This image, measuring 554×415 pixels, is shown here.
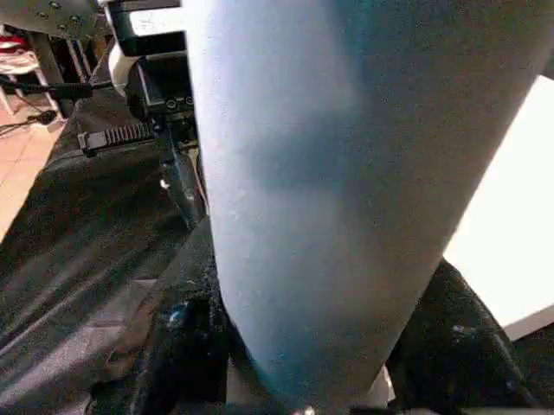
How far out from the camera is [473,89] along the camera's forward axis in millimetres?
40

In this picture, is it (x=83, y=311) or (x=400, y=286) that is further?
(x=83, y=311)

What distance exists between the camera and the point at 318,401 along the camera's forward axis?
79mm

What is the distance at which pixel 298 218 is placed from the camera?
5.2cm

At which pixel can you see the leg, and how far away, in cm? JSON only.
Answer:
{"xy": [346, 173], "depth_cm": 4.7}

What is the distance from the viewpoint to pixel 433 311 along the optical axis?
0.071 metres

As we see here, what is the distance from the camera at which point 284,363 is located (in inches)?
2.84

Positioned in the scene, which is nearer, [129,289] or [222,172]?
[222,172]

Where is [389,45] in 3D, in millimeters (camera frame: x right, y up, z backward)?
(12, 18, -37)

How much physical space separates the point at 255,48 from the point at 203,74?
0.036 feet

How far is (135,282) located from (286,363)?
0.484ft

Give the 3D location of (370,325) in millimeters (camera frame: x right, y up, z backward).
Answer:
(18, -22, -66)

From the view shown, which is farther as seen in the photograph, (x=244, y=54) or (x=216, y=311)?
(x=216, y=311)

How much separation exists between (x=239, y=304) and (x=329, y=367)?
2.3cm

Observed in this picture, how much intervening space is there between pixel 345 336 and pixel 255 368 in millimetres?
23

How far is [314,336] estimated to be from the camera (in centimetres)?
6.6

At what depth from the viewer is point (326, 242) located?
54mm

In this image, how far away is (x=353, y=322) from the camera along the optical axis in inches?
2.53
